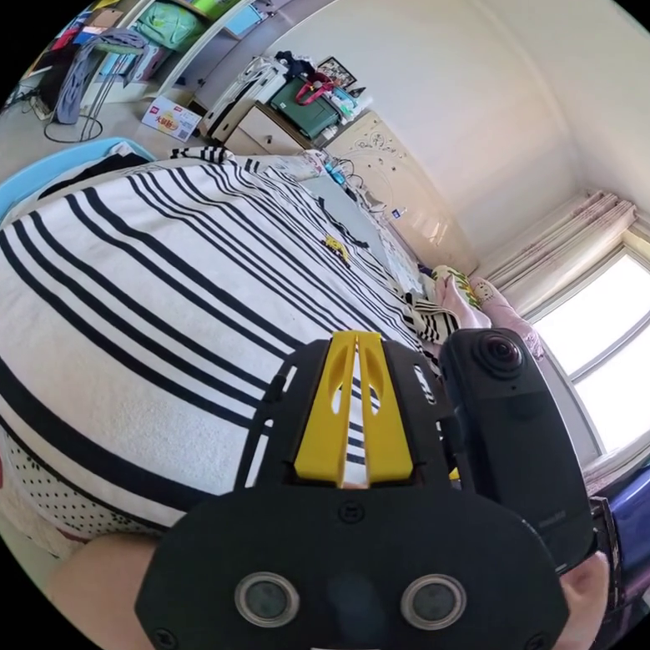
Query: What is the distance between the camera and the spot at pixel (436,201) in feet? Digits only.
Result: 6.2
Query: depth from camera for the spot at pixel (546,358)
Answer in feet. Digits only.
Result: 4.1
Query: camera-to-spot at pixel (520,183) minus camera-to-spot at pixel (375,458) in feet? Digits only.
Result: 5.0
Query: how far is it the spot at pixel (436,201) to the spot at pixel (546,358)
Answer in feet. Digits only.
Result: 5.6
Query: The spot at pixel (520,183) to the spot at pixel (476,195), how far in feet? Digits only.
Result: 1.8
Query: Please give distance of the spot at pixel (375,458) from the spot at pixel (375,239). Answer in feet. Digits only.
Result: 3.5
Query: Distance of the spot at pixel (476,195) from camera < 11 ft? Write 1 for yes and 0 for no.
Result: 1
Query: How far into the scene is the spot at pixel (563,343), counting from the camera in feet? Digits only.
Result: 4.3
